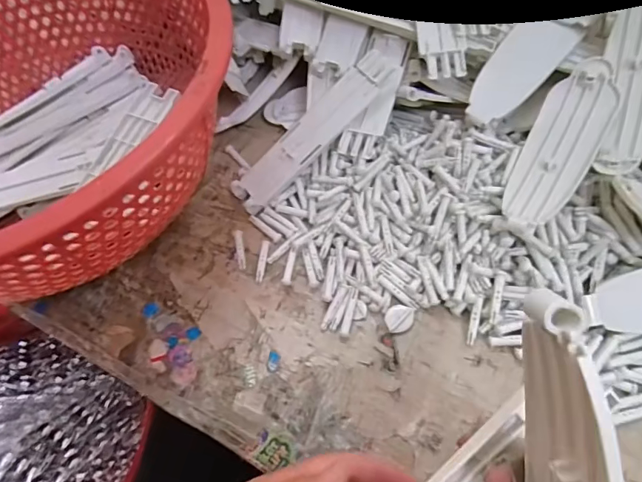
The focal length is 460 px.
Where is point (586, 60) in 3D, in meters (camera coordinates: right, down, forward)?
(0.220, -0.150, 0.378)

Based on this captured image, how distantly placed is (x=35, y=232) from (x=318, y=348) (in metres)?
0.203

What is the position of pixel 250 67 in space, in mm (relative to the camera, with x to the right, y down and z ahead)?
(-83, -203, 534)

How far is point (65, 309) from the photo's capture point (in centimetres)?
38.7

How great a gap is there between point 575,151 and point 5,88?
59.6 cm

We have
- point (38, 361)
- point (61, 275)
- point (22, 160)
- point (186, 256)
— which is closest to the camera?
point (61, 275)

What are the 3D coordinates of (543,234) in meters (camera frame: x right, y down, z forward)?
(0.168, -0.005, 0.344)

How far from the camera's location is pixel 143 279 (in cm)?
39.7

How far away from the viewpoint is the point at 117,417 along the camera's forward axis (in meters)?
0.838

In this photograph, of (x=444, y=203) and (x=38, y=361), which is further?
(x=38, y=361)

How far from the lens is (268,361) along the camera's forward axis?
34.6 cm

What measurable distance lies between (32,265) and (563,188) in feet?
1.212

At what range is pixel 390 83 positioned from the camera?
408 millimetres

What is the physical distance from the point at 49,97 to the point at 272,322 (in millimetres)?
357

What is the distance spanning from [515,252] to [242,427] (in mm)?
239

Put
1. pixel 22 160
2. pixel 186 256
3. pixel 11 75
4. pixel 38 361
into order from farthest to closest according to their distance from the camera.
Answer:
pixel 38 361 > pixel 11 75 > pixel 22 160 > pixel 186 256

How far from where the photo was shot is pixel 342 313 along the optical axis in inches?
14.02

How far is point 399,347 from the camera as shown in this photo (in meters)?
0.342

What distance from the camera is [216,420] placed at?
0.327 metres

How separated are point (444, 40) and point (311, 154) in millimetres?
149

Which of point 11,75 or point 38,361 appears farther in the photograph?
point 38,361

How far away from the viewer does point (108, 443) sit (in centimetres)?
81.4

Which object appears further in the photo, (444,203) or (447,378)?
(444,203)
